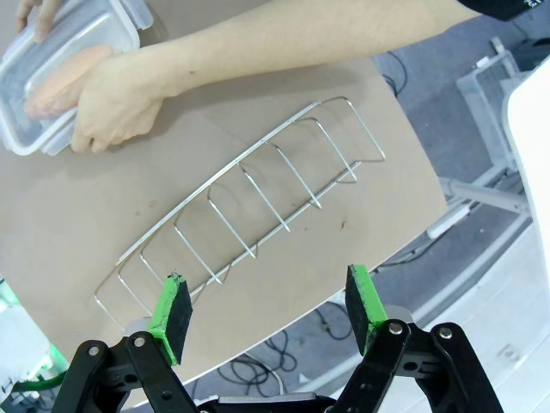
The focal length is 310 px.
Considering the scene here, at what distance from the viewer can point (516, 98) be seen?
34.9 cm

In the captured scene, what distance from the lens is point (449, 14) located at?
0.675ft

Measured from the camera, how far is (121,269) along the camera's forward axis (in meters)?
0.348

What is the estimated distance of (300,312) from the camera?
366 millimetres

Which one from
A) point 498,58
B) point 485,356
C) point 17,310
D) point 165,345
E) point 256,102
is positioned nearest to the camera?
point 165,345

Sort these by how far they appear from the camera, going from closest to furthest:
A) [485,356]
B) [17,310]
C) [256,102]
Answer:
[256,102], [17,310], [485,356]

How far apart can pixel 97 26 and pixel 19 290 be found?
0.388 metres

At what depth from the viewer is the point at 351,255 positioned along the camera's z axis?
36.2 cm

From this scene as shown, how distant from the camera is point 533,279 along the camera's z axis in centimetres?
98.2

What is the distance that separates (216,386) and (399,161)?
109.0 centimetres

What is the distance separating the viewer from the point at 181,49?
0.734ft

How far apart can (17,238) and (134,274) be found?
0.200 meters

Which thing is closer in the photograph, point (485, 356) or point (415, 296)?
point (485, 356)

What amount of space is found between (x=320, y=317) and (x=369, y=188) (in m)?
0.925

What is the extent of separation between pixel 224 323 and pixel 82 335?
0.690ft

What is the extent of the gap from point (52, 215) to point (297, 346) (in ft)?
3.473

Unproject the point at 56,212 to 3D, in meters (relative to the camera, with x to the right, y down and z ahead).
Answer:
(-0.290, 0.002, 0.335)

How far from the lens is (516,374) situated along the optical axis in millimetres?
720

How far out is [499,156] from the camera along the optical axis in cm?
116.2

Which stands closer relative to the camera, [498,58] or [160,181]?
[160,181]

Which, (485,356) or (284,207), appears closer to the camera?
(284,207)

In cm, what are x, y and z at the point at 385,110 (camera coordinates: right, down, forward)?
(12.9, -12.1, 34.8)

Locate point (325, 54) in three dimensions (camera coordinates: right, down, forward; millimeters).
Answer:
(39, -130, 236)
